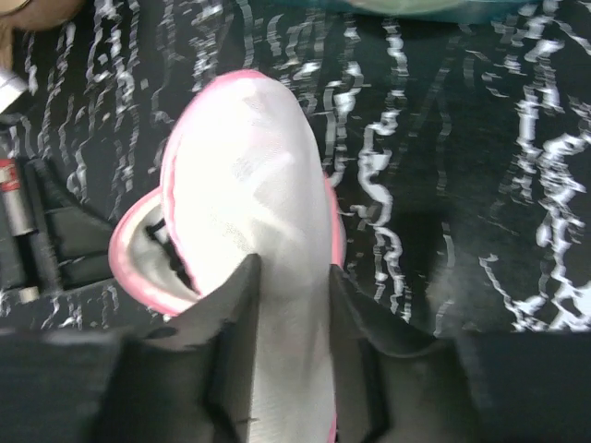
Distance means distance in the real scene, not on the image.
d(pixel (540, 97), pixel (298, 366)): 11 inches
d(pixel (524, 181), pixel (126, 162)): 15 inches
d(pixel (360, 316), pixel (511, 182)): 10 inches
